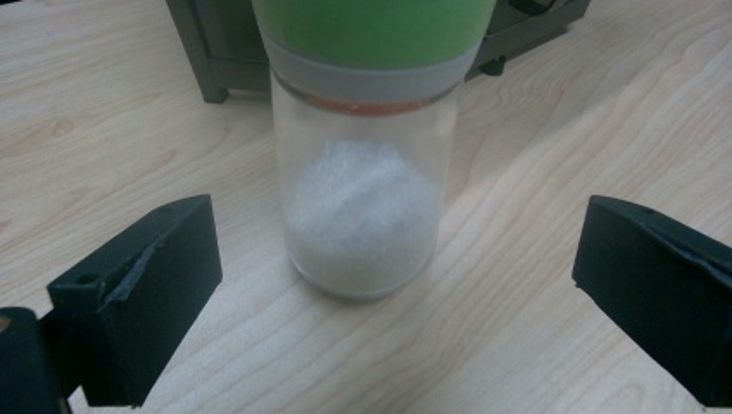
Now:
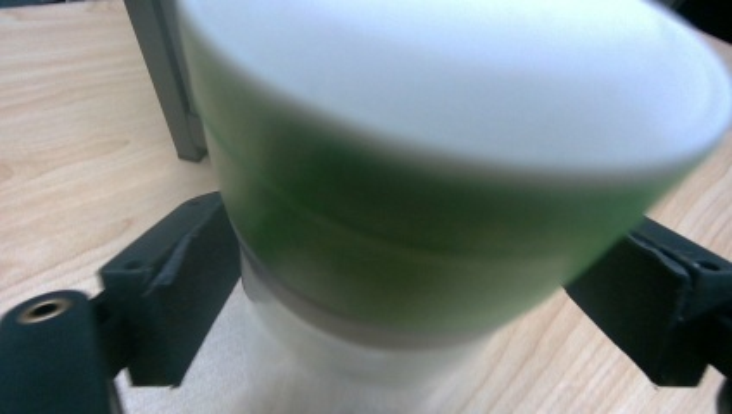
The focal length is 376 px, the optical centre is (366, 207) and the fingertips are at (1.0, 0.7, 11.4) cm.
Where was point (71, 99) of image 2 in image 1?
[107, 65]
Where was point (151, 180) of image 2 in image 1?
[185, 120]
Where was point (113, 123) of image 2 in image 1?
[144, 80]
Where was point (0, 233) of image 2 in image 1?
[75, 169]
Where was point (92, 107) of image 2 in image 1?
[125, 70]
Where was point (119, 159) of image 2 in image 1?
[156, 107]
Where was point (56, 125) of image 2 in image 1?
[99, 86]
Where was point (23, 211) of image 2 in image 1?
[89, 151]
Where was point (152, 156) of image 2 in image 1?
[182, 102]
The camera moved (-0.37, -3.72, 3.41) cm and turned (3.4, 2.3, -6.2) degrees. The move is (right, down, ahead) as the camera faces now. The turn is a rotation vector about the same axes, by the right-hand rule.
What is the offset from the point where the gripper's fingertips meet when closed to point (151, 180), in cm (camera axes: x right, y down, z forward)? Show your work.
Same point in image 1: (185, 120)
Lens distortion: small
Corrected for the turn = (185, 120) rotated by (-3.4, -2.3, 6.2) degrees = (178, 122)
Disparity in y = 122 − 180 = -58 px
Pixels from centre = 122 − 207 = -85 px
Depth = (focal length × move down − pixels from centre × move ahead) ÷ disparity = (376 × (-3.72) − (-85) × 3.41) ÷ (-58) = (-1398.72 − (-289.85)) ÷ (-58) = -1108.87 ÷ (-58) = 19.1 cm
Right of the camera = (x − centre x) × depth ÷ focal length = (151 − 366) × 19.1 ÷ 376 = -10.9 cm
Down from the camera = (y − centre y) × depth ÷ focal length = (180 − 207) × 19.1 ÷ 376 = -1.4 cm
From the fingertips = (right, down, depth) − fingertips = (-10.9, -1.4, 19.1) − (1.0, 0.7, 11.4) = (-11.9, -2.1, 7.7) cm
Between the fingers? no
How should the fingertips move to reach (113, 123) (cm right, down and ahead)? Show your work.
Same point in image 1: (144, 80)
Lens distortion: small
Corrected for the turn = (144, 80) rotated by (-3.4, -2.3, 6.2) degrees = (142, 78)
Disparity in y = 78 − 123 = -45 px
Pixels from centre = 78 − 207 = -129 px
Depth = (focal length × move down − pixels from centre × move ahead) ÷ disparity = (376 × (-3.72) − (-129) × 3.41) ÷ (-45) = (-1398.72 − (-439.89)) ÷ (-45) = -958.83 ÷ (-45) = 21.3 cm
Right of the camera ≈ -14.5 cm
Down from the camera ≈ -4.8 cm
From the fingertips = (right, down, depth) − fingertips = (-14.5, -4.8, 21.3) − (1.0, 0.7, 11.4) = (-15.5, -5.5, 9.9) cm
Between the fingers? no
